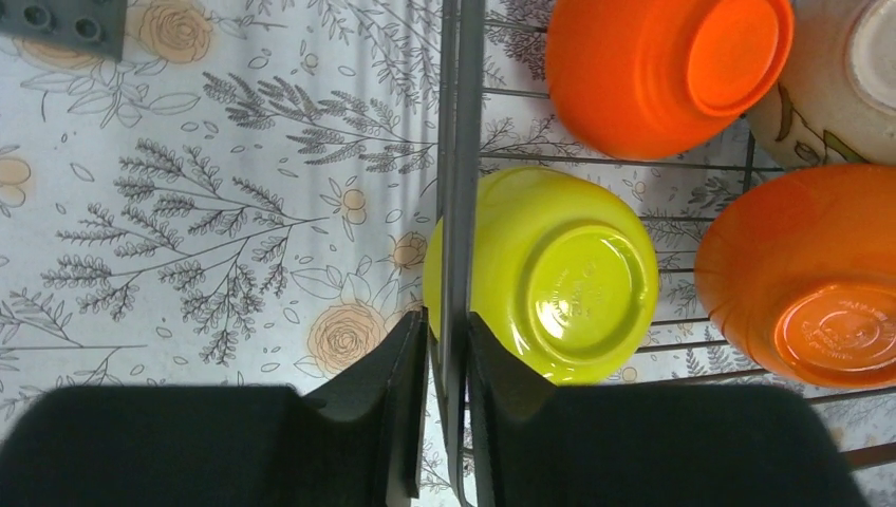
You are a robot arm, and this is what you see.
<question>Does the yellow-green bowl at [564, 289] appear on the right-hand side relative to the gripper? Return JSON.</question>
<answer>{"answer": true}</answer>
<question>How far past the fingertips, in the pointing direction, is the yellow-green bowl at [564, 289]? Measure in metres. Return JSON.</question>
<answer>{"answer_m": 0.027}</answer>
